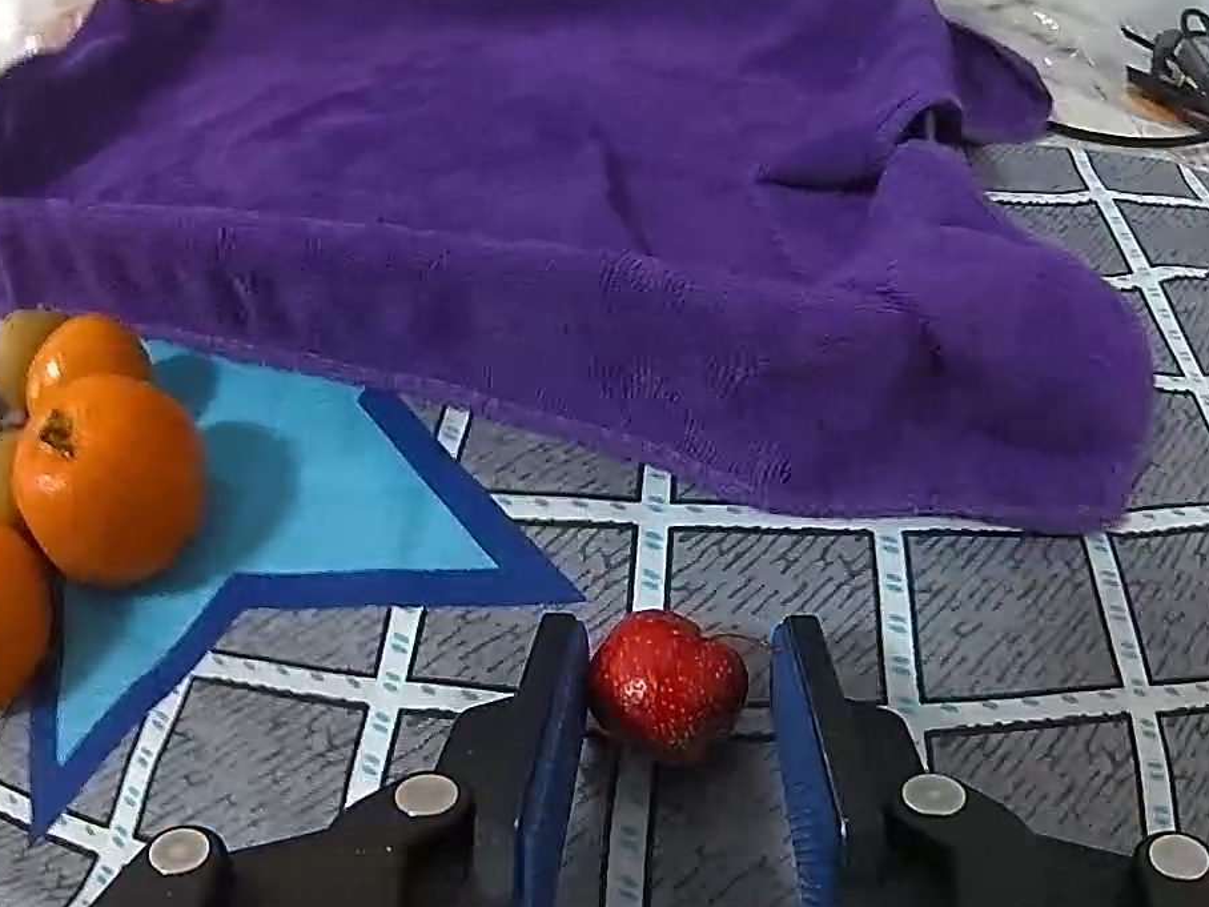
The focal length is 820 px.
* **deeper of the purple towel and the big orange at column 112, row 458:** The purple towel.
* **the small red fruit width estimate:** 0.022 m.
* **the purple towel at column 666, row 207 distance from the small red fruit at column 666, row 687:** 0.134 m.
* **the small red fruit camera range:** 0.108 m.
